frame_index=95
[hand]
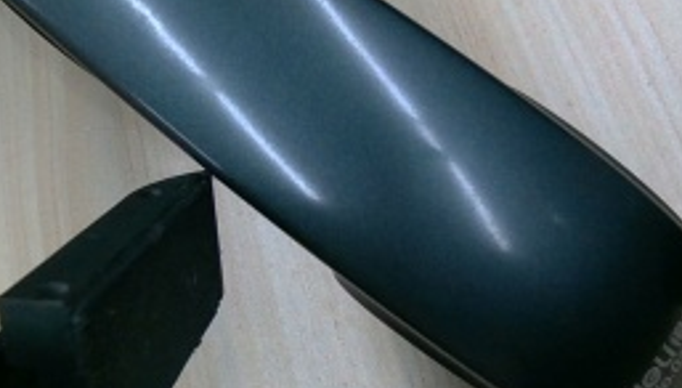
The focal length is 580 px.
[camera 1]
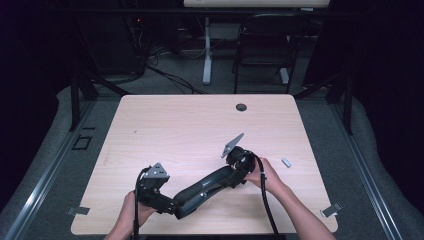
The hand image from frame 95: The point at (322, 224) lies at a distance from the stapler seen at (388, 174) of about 1 centimeter.
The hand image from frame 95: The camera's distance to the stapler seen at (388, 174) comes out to 8 centimeters.
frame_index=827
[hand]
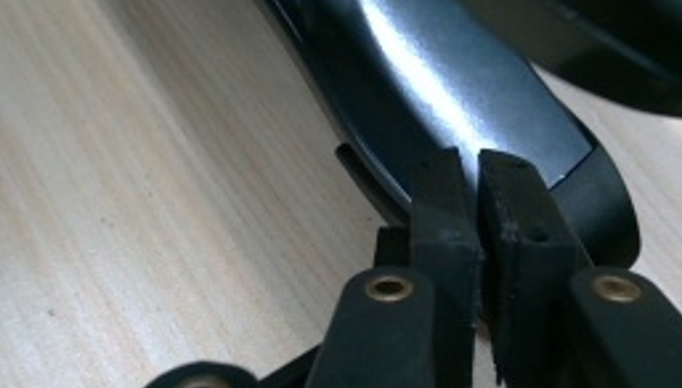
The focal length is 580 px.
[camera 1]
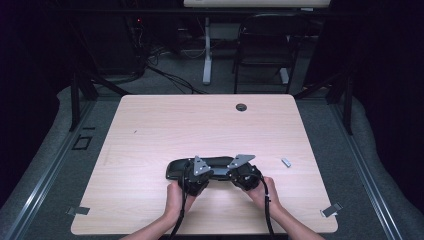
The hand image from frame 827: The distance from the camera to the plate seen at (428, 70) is 13 centimeters.
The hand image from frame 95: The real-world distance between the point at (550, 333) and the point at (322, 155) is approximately 4 centimeters.
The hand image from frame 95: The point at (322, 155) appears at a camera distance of 8 centimeters.
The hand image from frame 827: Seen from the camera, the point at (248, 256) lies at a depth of 14 centimeters.
